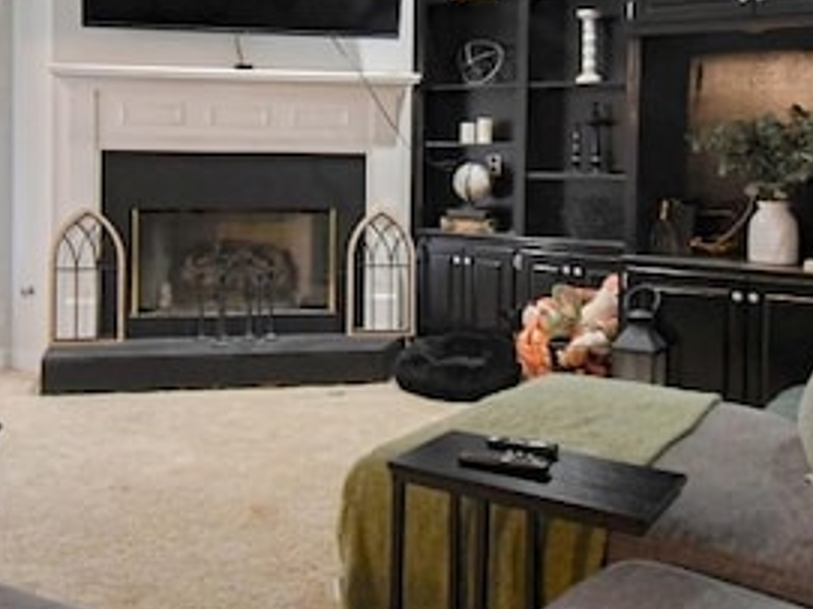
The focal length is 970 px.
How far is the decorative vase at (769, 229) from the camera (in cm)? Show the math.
Edges: (773, 199), (773, 267)
True size ≈ 29.3 cm
Size in the image = 267 - 199 = 68 px
Depth = focal length × true size / size in the image = 970 × 29.3 / 68 = 418.0 cm
